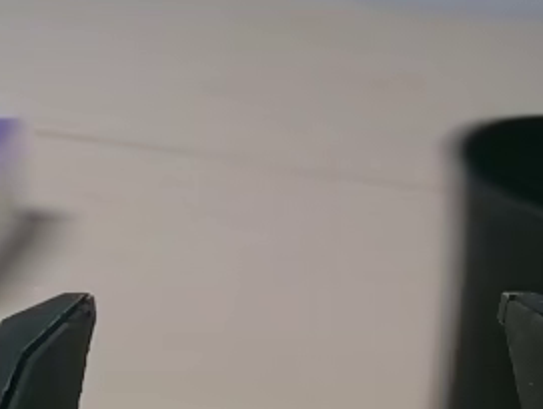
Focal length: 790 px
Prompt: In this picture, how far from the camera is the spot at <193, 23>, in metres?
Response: Close to 0.895 metres.

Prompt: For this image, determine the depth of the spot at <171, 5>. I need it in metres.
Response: The spot at <171, 5> sits about 0.991 metres away.

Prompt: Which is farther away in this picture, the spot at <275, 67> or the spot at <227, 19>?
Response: The spot at <227, 19> is farther.

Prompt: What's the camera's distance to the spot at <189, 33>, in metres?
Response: Depth: 0.850 metres.

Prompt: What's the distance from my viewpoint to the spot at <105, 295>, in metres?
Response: That's 0.349 metres.

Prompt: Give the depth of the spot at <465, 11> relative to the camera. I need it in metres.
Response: 1.072 metres, roughly.

